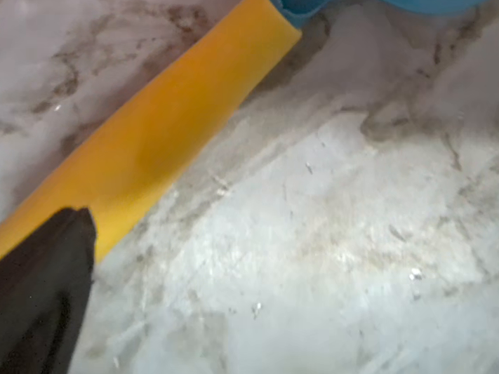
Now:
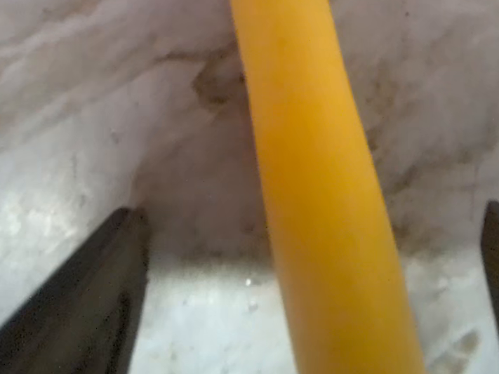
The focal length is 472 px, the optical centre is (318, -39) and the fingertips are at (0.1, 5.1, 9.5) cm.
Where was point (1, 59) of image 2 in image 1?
[234, 118]
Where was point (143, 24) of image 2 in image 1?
[323, 88]
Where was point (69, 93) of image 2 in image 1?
[277, 139]
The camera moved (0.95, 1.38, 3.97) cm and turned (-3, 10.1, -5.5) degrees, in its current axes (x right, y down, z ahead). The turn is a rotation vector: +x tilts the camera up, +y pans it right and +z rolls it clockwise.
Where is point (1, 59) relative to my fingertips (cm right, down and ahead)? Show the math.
Same point in image 1: (234, 118)
Lens distortion: small
With the camera's turn undone = (234, 118) rotated by (3, -10.1, 5.5) degrees = (132, 85)
Shift in x = 132 − 1 = 131 px
Pixels from centre = 132 − 318 = -186 px
Depth = (focal length × move right − pixels from centre × move ahead) / shift = (472 × 0.95 − (-186) × 3.97) / 131 = (448.4 − (-738.42)) / 131 = 1186.82 / 131 = 9.1 cm
Right of the camera = (x − centre x) × depth / focal length = (1 − 318) × 9.1 / 472 = -6.1 cm
Down from the camera = (y − centre y) × depth / focal length = (59 − (-39)) × 9.1 / 472 = 1.9 cm
Offset = (right, down, depth) − fingertips = (-6.1, 1.9, 9.1) − (0.1, 5.1, 9.5) = (-6.2, -3.2, -0.4) cm
Between the fingers? no
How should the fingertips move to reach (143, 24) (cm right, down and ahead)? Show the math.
Same point in image 1: (323, 88)
Lens distortion: small
With the camera's turn undone = (323, 88) rotated by (3, -10.1, 5.5) degrees = (228, 60)
Shift in x = 228 − 143 = 85 px
Pixels from centre = 228 − 318 = -90 px
Depth = (focal length × move right − pixels from centre × move ahead) / shift = (472 × 0.95 − (-90) × 3.97) / 85 = (448.4 − (-357.3)) / 85 = 805.7 / 85 = 9.5 cm
Right of the camera = (x − centre x) × depth / focal length = (143 − 318) × 9.5 / 472 = -3.5 cm
Down from the camera = (y − centre y) × depth / focal length = (24 − (-39)) × 9.5 / 472 = 1.3 cm
Offset = (right, down, depth) − fingertips = (-3.5, 1.3, 9.5) − (0.1, 5.1, 9.5) = (-3.6, -3.8, 0.0) cm
Between the fingers? no
